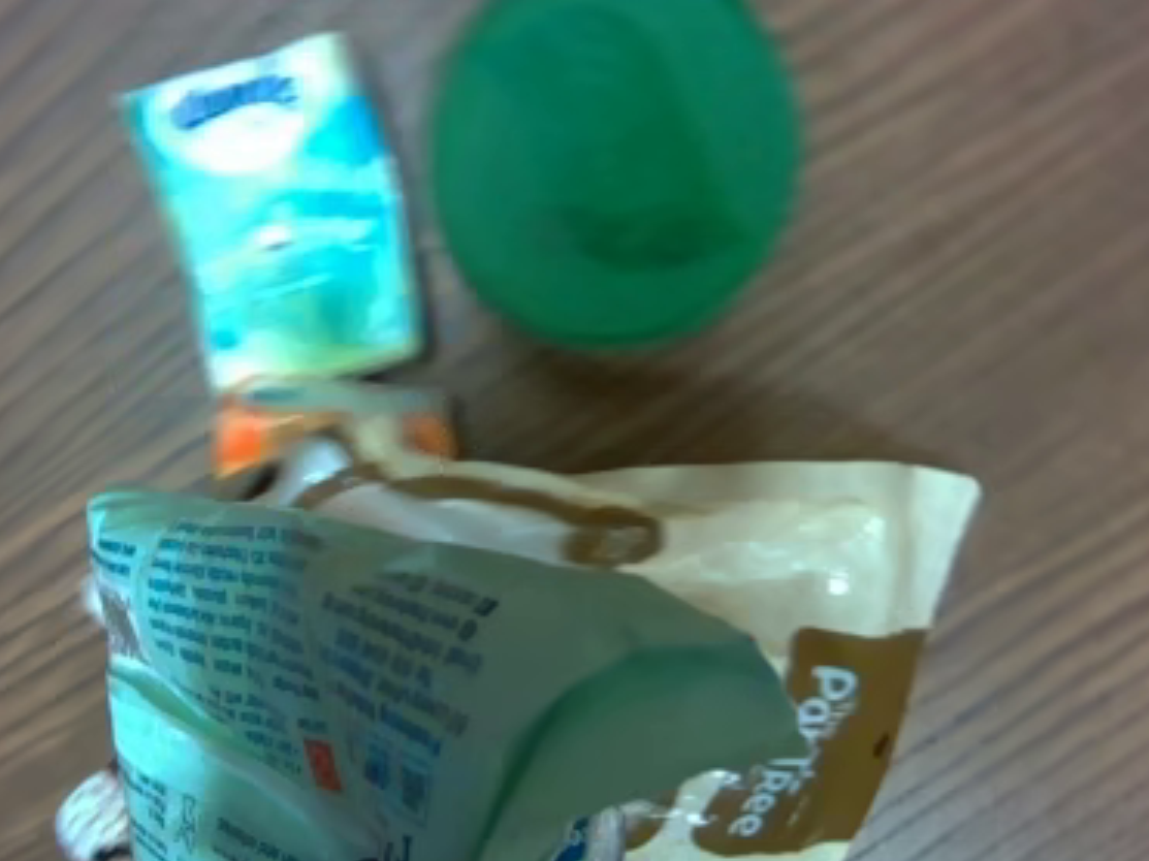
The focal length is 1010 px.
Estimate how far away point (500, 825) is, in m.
0.077
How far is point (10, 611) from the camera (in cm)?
27.7
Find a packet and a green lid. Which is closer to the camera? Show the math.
Packet: pixel (360, 720), depth ≈ 9.2 cm
Green lid: pixel (614, 122), depth ≈ 17.2 cm
Compare the depths: 9.2 < 17.2
Closer: packet
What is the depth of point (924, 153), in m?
0.251
